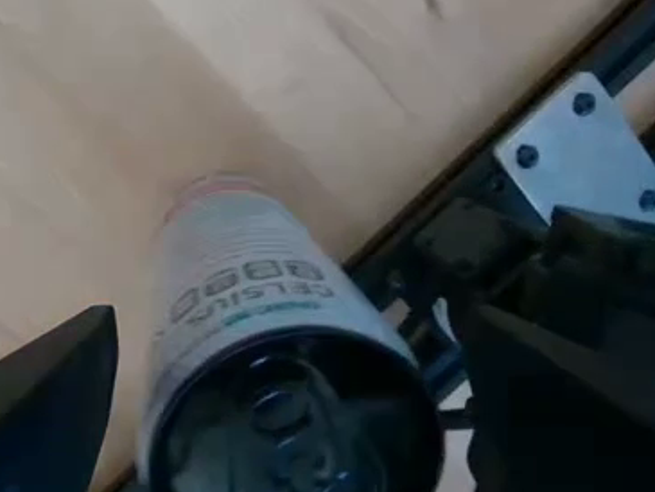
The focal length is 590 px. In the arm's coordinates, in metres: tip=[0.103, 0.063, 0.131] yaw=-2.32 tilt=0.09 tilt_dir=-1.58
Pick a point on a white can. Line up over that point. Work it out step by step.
White can: at (277, 386)
Spot straight below the gripper: (303, 331)
Offset right in the image ≈ -0.007 m
Offset up in the image ≈ -0.005 m
Image right, in the arm's axes = (cos(yaw), sin(yaw)) = (cos(-2.32), sin(-2.32)) = (-0.681, -0.732)
Image up, in the arm's axes = (-sin(yaw), cos(yaw)) = (0.732, -0.681)
Move = offset right × image right + offset up × image up = -0.007 × (-0.681, -0.732) + (-0.005) × (0.732, -0.681) = (0.001, 0.009) m
Target = tip + move = (0.103, 0.063) + (0.001, 0.009) = (0.104, 0.072) m
Length of the move = √(0.001² + 0.009²) = 0.009 m
Lined up already (within 0.02 m)? 0.009 < 0.02, so yes
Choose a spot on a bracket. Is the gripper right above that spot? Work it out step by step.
Bracket: at (573, 153)
Spot straight below the gripper: (303, 331)
Offset right in the image ≈ 0.121 m
Offset up in the image ≈ 0.013 m
Image right, in the arm's axes = (cos(yaw), sin(yaw)) = (cos(-2.32), sin(-2.32)) = (-0.681, -0.732)
Image up, in the arm's axes = (-sin(yaw), cos(yaw)) = (0.732, -0.681)
Move = offset right × image right + offset up × image up = 0.121 × (-0.681, -0.732) + 0.013 × (0.732, -0.681) = (-0.073, -0.097) m
Target = tip + move = (0.103, 0.063) + (-0.073, -0.097) = (0.030, -0.034) m
Length of the move = √((-0.073)² + (-0.097)²) = 0.121 m
Lined up (within 0.02 m)? 0.121 ≥ 0.02, so no
